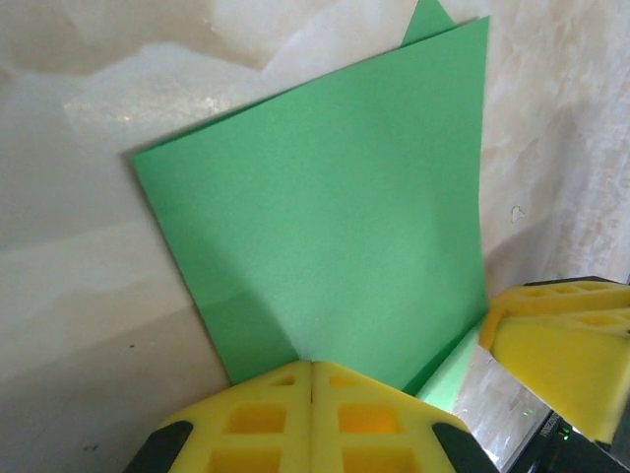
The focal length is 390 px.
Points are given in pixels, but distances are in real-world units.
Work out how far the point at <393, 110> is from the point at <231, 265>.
2.0 in
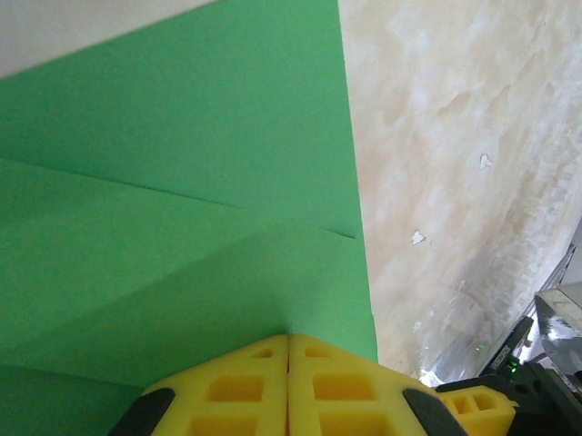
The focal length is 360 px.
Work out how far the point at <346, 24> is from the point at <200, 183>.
1.7 in
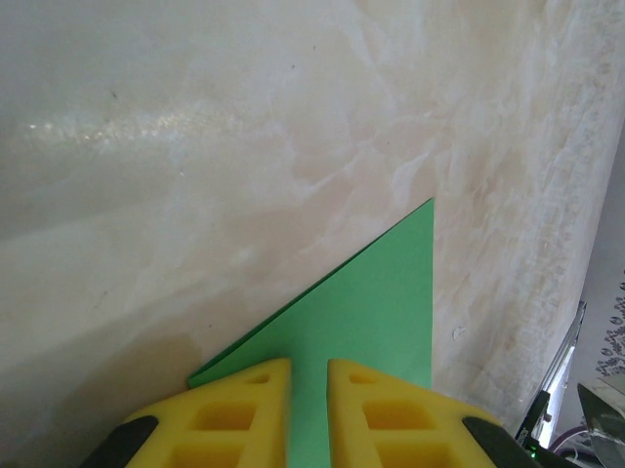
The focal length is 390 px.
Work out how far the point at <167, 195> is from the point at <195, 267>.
0.6 in
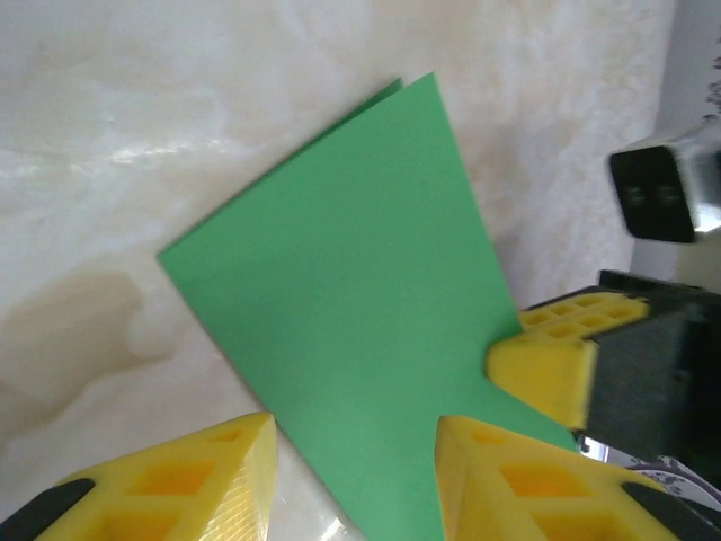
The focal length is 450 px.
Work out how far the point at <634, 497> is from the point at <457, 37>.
6.3 in
